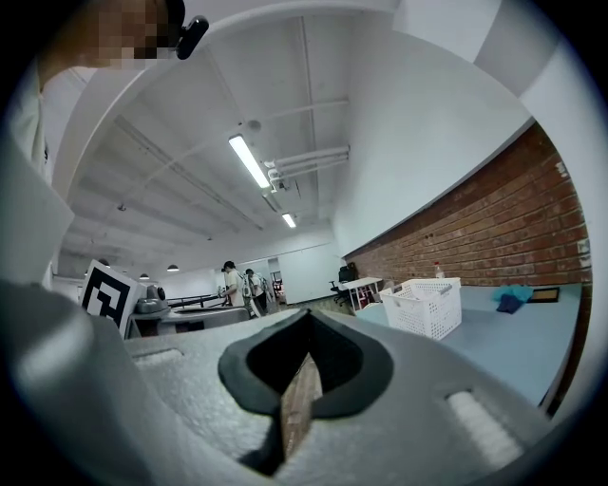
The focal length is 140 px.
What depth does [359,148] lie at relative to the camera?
1.642m

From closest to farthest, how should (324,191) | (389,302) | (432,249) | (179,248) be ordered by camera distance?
1. (389,302)
2. (432,249)
3. (324,191)
4. (179,248)

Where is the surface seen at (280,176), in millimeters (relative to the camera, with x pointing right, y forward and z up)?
(-443, 2234, 1042)

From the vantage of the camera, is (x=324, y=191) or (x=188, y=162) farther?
(x=324, y=191)

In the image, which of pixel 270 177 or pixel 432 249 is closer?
pixel 432 249

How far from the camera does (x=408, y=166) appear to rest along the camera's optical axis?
3.027 ft

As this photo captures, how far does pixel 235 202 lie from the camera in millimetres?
3564

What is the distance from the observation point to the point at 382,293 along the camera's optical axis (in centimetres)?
72.7

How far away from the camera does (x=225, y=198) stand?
327.7 centimetres

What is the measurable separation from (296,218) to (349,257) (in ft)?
7.570

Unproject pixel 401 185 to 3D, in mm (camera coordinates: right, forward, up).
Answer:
(832, 1098, 476)

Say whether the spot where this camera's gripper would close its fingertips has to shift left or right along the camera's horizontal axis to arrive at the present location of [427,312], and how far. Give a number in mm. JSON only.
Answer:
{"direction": "right", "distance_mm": 456}

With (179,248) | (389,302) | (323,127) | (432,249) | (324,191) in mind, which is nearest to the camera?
(389,302)

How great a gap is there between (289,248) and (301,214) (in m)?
1.321

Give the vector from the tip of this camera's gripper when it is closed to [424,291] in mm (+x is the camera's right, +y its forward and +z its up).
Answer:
(663, 543, -245)

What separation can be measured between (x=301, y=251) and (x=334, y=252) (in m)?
1.248

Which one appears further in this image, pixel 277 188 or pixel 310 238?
pixel 310 238

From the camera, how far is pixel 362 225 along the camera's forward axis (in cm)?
234.7

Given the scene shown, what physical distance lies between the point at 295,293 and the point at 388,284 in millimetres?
3929

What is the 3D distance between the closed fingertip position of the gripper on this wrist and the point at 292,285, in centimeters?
532.7

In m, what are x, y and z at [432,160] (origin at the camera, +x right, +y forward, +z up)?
(0.805, 0.679, 0.504)

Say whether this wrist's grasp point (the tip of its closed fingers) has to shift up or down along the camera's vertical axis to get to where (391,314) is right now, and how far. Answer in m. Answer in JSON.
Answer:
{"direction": "down", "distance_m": 0.345}

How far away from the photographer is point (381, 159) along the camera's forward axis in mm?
1266

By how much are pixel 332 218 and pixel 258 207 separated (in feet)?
8.403

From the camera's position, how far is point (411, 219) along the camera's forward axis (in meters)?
1.245

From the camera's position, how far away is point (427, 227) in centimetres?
105.4

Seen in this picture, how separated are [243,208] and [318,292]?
3.815 meters
